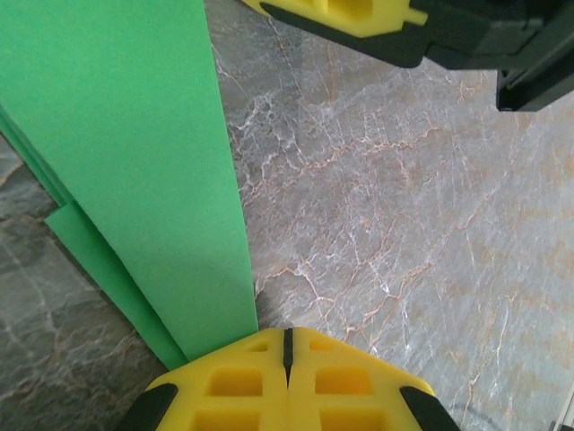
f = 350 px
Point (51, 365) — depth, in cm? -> roughly 6 cm
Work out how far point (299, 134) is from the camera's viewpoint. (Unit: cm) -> roughly 10 cm
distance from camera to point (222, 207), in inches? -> roughly 3 in
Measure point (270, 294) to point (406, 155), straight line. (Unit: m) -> roughly 0.09 m
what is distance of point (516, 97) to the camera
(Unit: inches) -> roughly 4 in
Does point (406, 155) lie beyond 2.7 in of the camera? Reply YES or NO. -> YES
